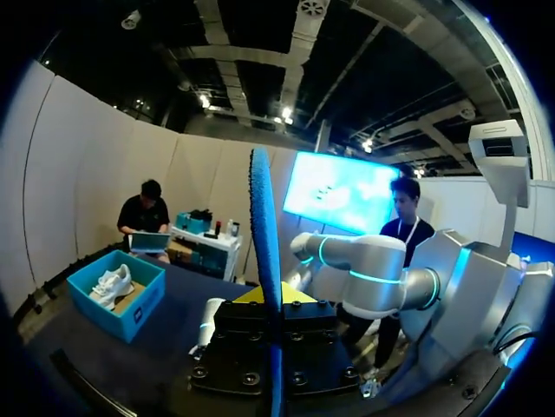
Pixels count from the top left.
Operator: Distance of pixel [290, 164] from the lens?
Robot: 7.2 feet
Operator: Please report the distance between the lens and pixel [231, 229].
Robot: 6.8 feet
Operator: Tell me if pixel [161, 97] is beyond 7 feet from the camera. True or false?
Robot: True
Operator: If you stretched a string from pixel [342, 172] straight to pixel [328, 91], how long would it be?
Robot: 11.9 feet
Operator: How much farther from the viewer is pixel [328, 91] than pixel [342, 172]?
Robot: 7.4 feet
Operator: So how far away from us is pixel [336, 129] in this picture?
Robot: 17.6 feet
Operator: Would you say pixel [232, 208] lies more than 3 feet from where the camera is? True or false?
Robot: True
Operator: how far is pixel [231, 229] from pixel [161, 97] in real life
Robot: 18.5 feet
